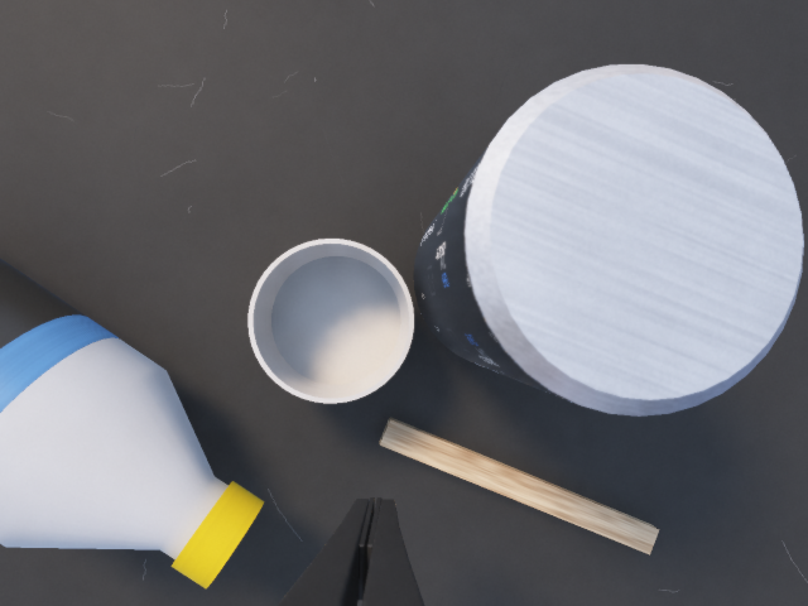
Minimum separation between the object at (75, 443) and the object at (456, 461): 4.8 centimeters
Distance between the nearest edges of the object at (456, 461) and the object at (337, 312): 1.8 centimeters
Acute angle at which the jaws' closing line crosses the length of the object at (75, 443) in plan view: 34 deg
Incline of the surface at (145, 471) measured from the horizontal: 43 deg
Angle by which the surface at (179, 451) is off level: 69 deg
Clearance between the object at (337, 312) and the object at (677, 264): 0.5 centimeters
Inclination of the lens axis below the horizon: 85 deg
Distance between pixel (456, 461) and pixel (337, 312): 7.6 centimeters
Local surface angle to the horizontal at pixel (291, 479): 0 deg
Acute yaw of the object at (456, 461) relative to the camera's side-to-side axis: 23 deg
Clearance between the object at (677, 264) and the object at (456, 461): 3.3 centimeters
